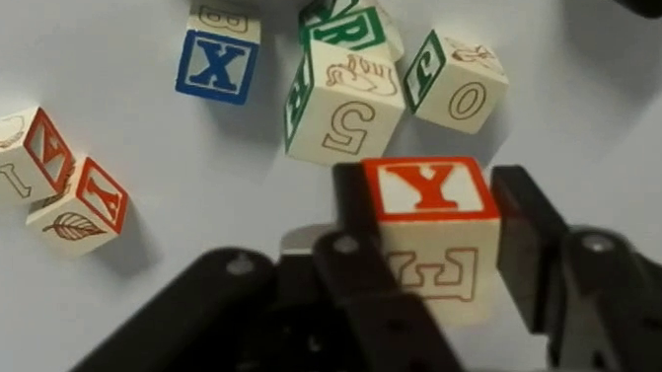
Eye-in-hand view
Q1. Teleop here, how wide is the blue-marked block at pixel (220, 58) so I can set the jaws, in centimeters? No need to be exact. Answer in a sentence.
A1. A grasp on the blue-marked block at pixel (220, 58) requires a jaw opening of about 3 cm.

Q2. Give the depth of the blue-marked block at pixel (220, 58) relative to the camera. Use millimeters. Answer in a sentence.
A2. Relative to the camera, the blue-marked block at pixel (220, 58) sits at a depth of 280 mm.

